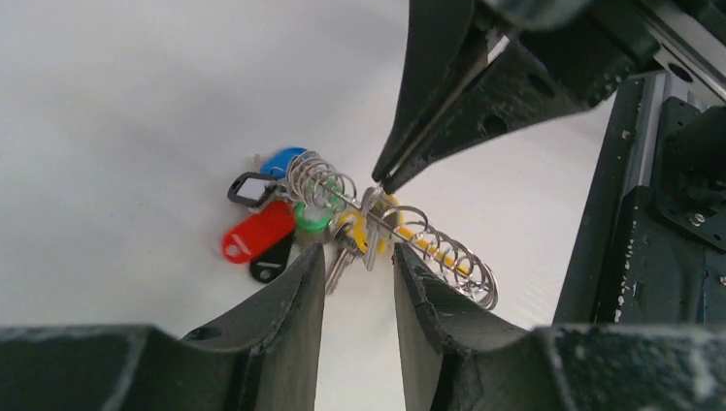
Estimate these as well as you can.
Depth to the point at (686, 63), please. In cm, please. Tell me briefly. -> The distance between the lens and the point at (686, 63) is 8.3cm.
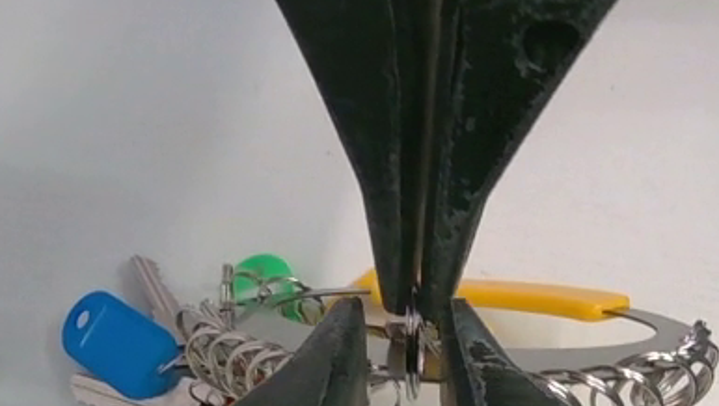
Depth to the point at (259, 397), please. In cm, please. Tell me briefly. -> The distance between the lens and the point at (259, 397) is 9.7cm.
